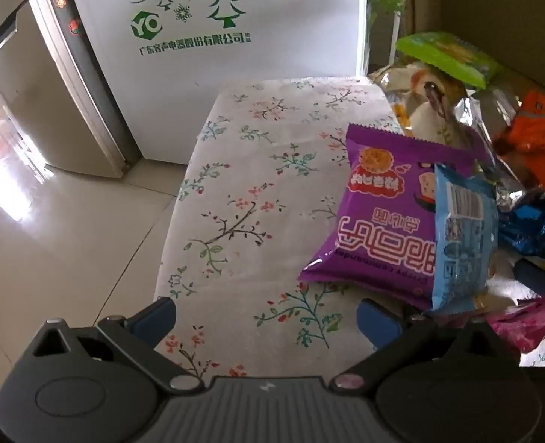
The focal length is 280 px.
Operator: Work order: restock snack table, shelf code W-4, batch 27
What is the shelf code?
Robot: Shelf code W-4
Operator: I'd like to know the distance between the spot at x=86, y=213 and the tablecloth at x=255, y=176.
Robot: Straight line: 640 millimeters.
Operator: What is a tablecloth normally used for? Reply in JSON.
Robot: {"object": "tablecloth", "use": "covering and protecting a table"}
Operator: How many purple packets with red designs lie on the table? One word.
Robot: One
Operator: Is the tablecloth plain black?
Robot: No, it is pale with a floral pattern.
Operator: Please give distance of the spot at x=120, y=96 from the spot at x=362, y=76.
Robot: Estimated: 498 millimeters.
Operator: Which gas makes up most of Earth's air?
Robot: Nitrogen
